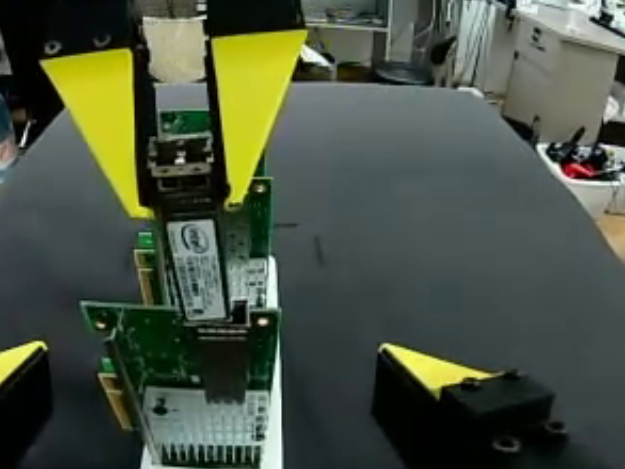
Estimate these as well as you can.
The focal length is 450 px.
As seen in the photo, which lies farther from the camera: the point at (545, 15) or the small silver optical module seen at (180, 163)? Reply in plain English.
It's the point at (545, 15).
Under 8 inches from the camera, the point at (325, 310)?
No.
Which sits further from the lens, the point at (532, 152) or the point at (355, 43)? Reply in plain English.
The point at (355, 43) is the more distant one.
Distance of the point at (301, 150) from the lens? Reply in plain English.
Depth: 21.0 inches.
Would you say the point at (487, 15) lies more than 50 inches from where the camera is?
Yes.
